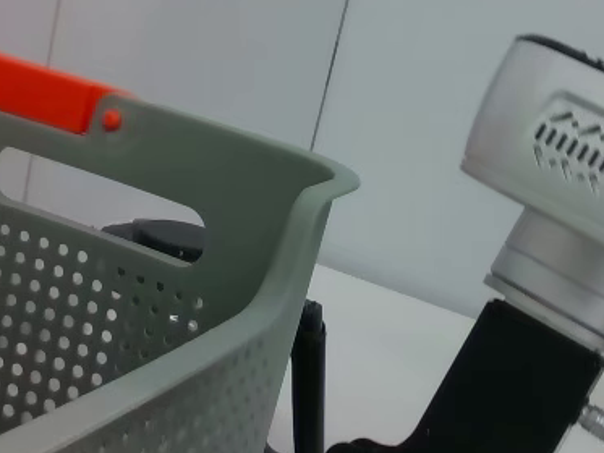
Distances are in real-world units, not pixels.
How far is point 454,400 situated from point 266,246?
10.7 cm

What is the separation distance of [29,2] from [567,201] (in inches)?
14.24

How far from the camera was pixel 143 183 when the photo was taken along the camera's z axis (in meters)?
0.42

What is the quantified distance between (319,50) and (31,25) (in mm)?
379

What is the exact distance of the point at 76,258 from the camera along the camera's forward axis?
0.44 meters

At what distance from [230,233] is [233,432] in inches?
4.09

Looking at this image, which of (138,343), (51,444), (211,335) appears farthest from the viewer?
(138,343)

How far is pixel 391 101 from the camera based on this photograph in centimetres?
88.7

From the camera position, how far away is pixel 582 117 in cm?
28.8

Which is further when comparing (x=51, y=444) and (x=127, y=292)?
(x=127, y=292)

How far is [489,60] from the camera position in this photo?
845mm

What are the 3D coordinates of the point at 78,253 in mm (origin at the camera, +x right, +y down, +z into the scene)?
(-97, 12, 436)

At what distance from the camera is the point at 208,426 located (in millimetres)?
295

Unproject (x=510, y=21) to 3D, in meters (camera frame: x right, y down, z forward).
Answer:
(0.178, -0.175, 0.832)

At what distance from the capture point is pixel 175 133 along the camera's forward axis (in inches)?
16.16

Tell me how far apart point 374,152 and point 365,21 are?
119mm

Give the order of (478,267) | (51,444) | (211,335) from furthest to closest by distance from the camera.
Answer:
(478,267) → (211,335) → (51,444)

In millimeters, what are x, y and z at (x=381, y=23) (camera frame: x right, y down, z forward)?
(71, -183, 879)

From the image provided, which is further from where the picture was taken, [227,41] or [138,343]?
[227,41]

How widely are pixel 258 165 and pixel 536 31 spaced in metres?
0.50

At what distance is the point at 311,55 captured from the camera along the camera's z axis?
895mm

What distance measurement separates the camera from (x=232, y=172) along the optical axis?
1.309 ft

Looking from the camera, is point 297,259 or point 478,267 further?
point 478,267
